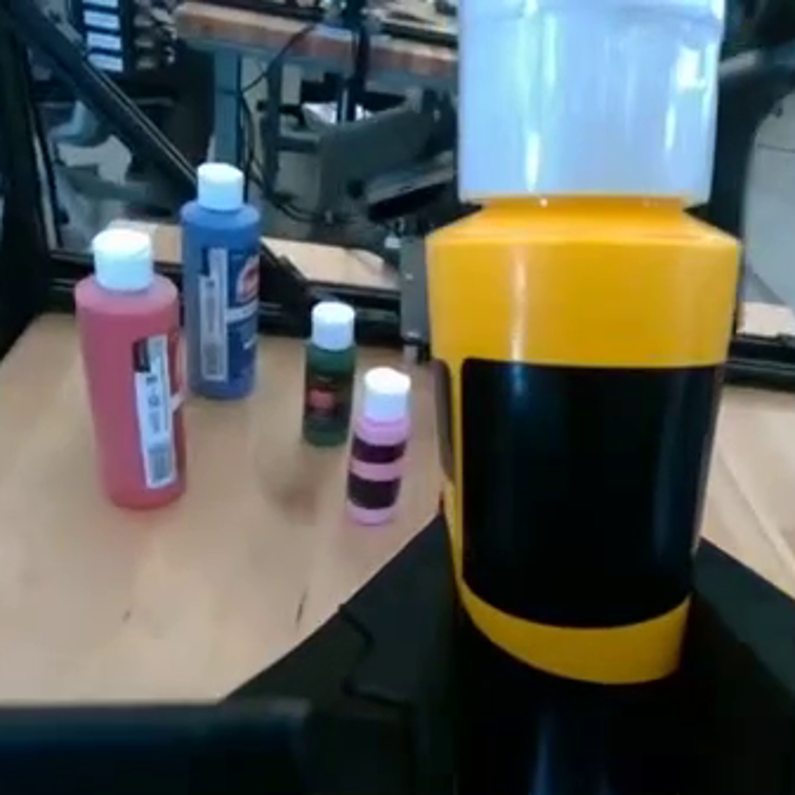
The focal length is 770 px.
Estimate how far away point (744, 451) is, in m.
0.636
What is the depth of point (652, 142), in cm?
6.9
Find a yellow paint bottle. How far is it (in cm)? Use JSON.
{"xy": [581, 279], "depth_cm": 6.8}
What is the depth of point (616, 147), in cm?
6.9
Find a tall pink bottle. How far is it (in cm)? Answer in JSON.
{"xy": [126, 296], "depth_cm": 38.9}
